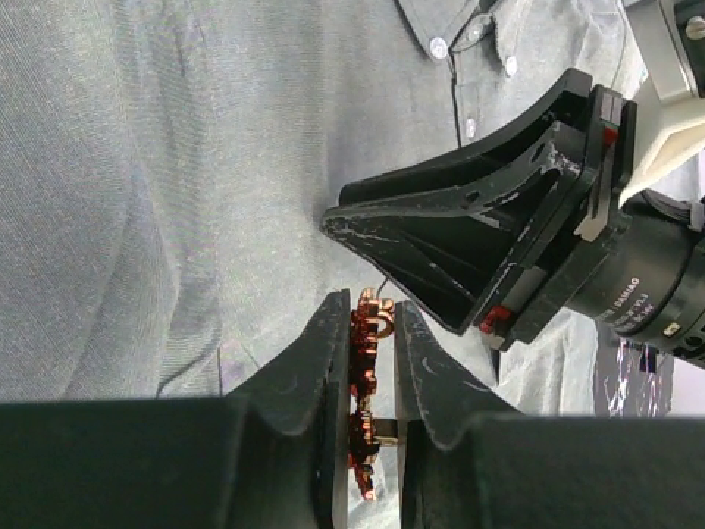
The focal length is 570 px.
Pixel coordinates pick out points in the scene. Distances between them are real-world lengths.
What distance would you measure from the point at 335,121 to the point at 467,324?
0.114m

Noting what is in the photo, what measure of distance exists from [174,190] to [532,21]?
0.979ft

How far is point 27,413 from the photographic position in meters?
0.036

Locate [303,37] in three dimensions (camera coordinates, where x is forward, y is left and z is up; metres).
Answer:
(0.252, 0.022, 0.101)

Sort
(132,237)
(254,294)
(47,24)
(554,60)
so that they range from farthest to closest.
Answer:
(554,60)
(254,294)
(132,237)
(47,24)

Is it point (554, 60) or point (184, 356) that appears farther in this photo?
point (554, 60)

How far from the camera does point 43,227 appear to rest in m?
0.131

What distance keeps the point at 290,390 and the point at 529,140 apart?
170 mm

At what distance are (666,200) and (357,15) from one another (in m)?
0.166

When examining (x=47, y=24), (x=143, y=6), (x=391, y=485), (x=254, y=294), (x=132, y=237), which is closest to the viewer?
(x=47, y=24)

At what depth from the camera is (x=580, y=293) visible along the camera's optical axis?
0.212 meters

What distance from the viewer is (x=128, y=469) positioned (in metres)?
0.033

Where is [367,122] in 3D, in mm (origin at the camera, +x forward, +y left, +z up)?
(289, -8, 72)

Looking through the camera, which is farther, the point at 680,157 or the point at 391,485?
the point at 391,485

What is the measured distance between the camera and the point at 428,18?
30.7cm

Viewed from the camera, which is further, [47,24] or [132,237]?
[132,237]

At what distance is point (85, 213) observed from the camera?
139 mm

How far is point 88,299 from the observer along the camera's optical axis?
14.0cm

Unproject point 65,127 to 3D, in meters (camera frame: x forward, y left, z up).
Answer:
(0.133, 0.066, 0.032)

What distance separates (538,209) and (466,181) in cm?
6.0

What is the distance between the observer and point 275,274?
25.5 cm

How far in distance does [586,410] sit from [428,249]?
0.411m

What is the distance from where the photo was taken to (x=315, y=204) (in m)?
0.268
